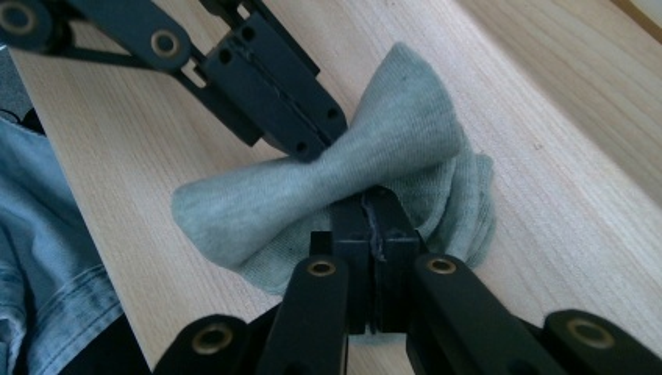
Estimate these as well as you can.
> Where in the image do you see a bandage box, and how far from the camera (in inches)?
No bandage box in view, so I can't say.
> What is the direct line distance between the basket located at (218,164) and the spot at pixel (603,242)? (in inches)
I don't see the basket anywhere in the frame.
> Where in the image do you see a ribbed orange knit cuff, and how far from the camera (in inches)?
This image doesn't seem to have a ribbed orange knit cuff in it.
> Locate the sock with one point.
(391,117)
